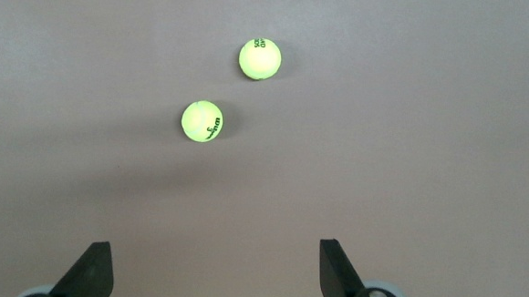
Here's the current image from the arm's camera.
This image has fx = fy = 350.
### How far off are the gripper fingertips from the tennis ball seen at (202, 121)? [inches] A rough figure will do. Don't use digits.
Sixteen inches

